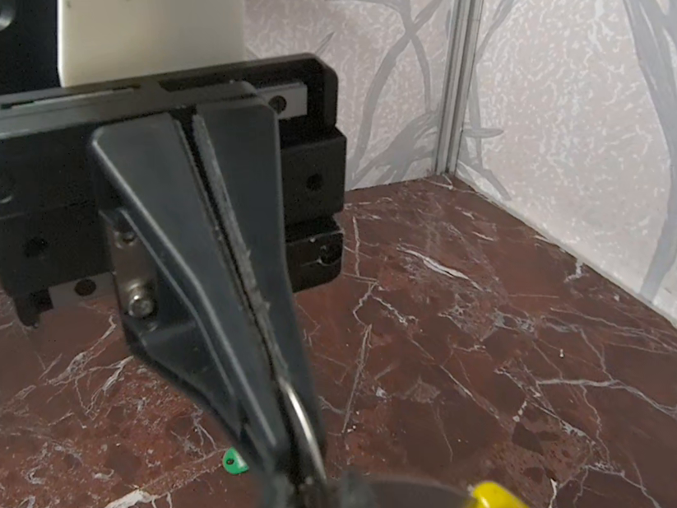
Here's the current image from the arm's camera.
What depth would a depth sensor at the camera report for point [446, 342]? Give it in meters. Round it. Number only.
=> 0.60
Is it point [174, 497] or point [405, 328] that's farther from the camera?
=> point [405, 328]
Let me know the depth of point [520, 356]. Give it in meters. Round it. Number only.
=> 0.60
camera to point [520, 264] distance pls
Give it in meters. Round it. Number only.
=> 0.74
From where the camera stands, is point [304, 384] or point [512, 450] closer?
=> point [304, 384]
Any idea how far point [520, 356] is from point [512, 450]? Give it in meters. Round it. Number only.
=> 0.12
